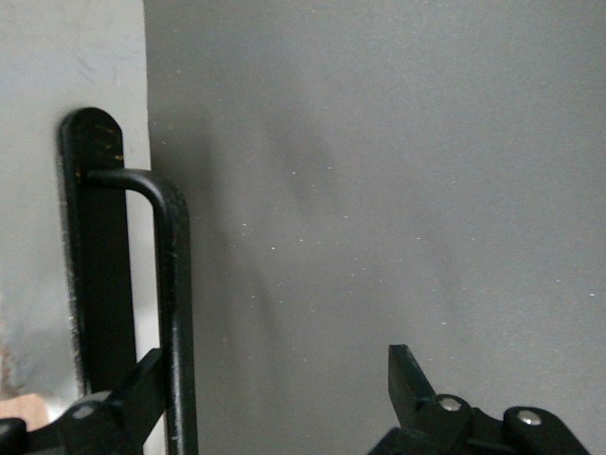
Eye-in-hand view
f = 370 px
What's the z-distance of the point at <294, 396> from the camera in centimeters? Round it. 30
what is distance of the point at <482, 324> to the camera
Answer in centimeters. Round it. 27
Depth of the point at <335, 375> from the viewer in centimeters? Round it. 29
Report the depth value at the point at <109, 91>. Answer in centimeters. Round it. 15
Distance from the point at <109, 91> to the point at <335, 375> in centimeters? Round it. 25
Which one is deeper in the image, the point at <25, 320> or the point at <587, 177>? point at <587, 177>
